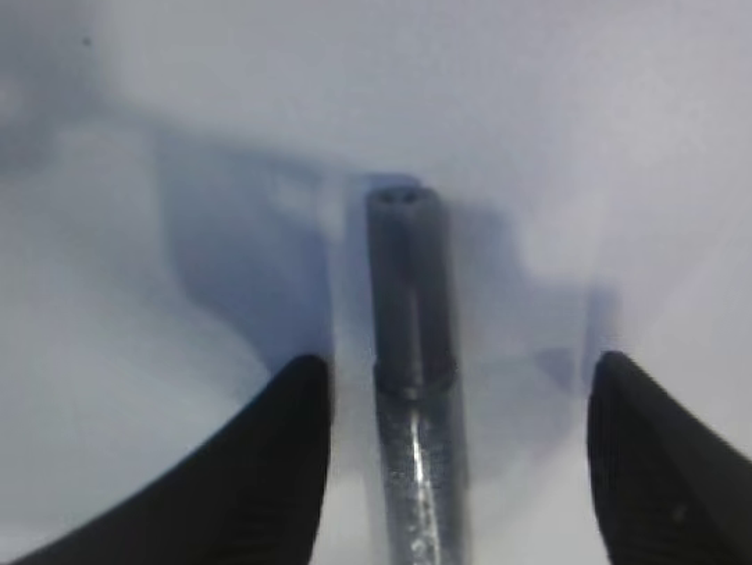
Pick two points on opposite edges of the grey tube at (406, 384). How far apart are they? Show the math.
Actual span ≈ 1.3 cm
Endpoints: (375, 387), (456, 380)
Apparent span = √((456 − 375)² + (387 − 380)²) = 81 px
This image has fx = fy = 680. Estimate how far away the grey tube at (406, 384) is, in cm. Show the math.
Depth = focal length × actual span / apparent span = 680 × 1.3 / 81 = 10.9 cm
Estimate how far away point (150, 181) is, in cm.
10.0
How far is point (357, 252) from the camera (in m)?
0.108
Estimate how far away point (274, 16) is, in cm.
9.5
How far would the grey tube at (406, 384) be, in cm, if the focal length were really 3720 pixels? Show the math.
Depth = focal length × actual span / apparent span = 3720 × 1.3 / 81 = 59.7 cm
